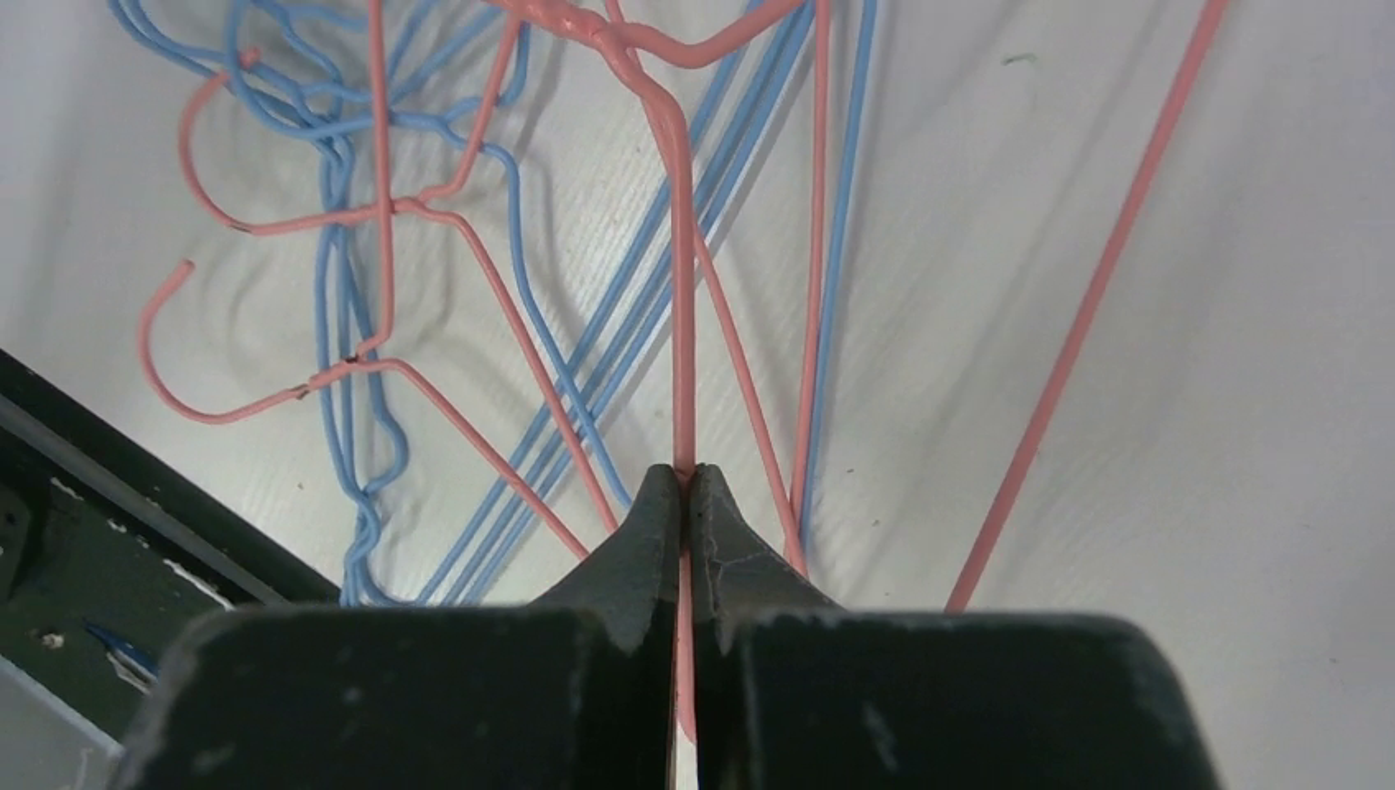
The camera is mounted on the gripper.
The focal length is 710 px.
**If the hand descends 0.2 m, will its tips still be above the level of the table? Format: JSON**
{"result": false}

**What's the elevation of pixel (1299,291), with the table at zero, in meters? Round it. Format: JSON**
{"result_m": 0.00}

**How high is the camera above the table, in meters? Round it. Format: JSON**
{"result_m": 0.24}

